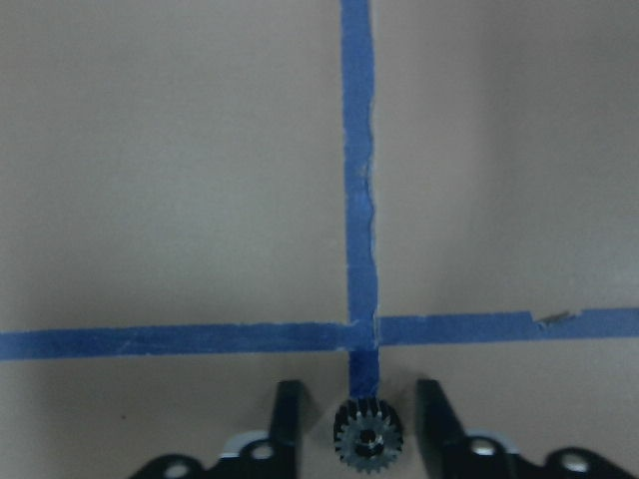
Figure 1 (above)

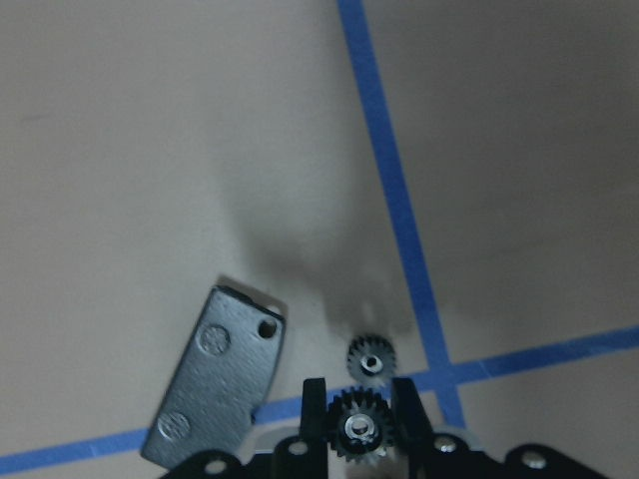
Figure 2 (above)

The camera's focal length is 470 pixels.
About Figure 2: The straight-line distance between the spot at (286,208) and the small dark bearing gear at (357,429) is 101 millimetres.
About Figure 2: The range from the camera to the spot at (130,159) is 210 millimetres.
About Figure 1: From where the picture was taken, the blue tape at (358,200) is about 148 millimetres away.
